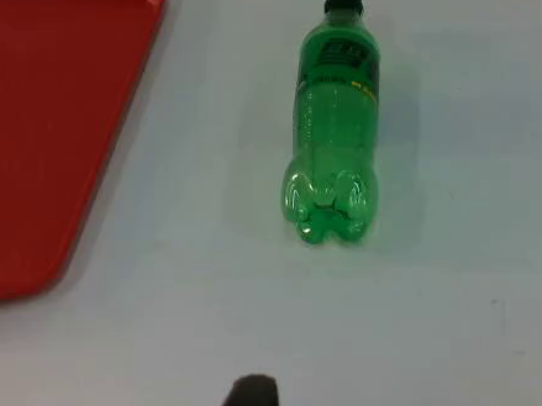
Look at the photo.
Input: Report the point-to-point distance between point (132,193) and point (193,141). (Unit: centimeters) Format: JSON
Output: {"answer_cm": 6.3}
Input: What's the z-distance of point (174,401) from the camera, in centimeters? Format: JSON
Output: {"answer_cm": 42.4}
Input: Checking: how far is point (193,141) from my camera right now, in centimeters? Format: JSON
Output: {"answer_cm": 56.6}
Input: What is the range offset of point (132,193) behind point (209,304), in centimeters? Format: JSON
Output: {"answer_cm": 7.1}
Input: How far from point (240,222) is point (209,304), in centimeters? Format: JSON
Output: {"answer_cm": 6.7}
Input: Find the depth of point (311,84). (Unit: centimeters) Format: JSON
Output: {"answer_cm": 50.7}
